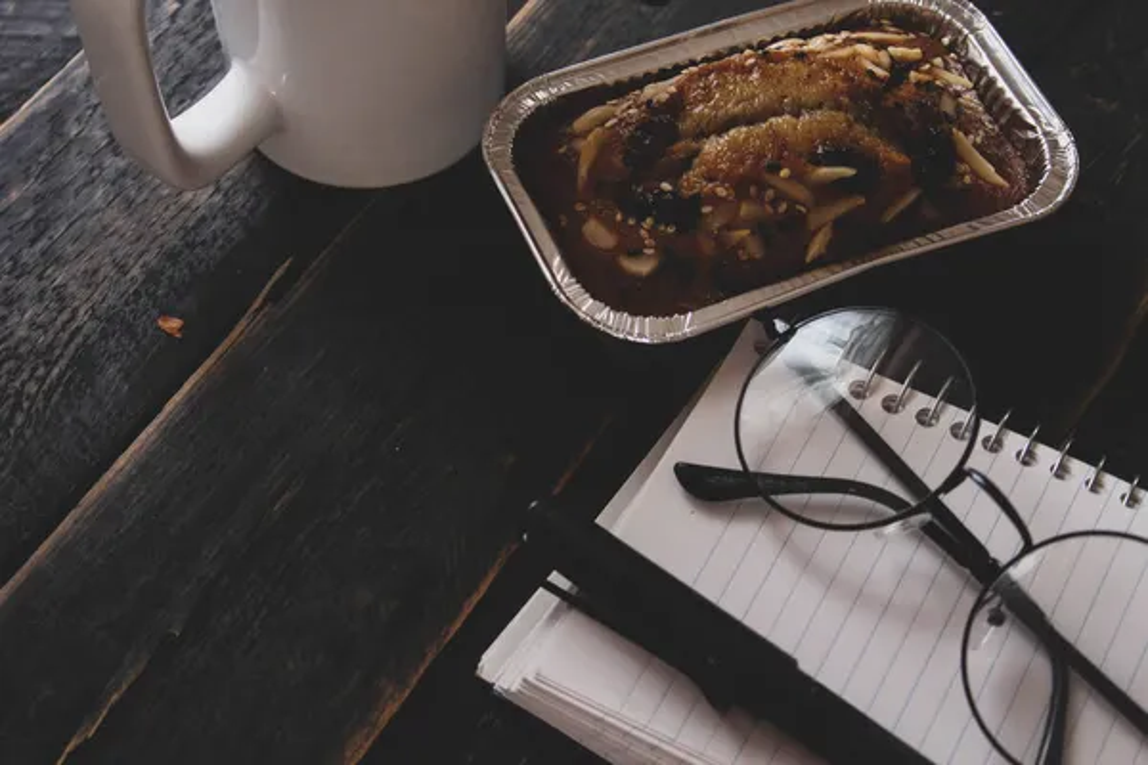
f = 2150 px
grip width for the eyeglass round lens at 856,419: 5.1 cm
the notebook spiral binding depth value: 44.9 cm
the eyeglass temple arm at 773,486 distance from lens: 44.2 cm
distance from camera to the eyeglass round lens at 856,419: 45.1 cm
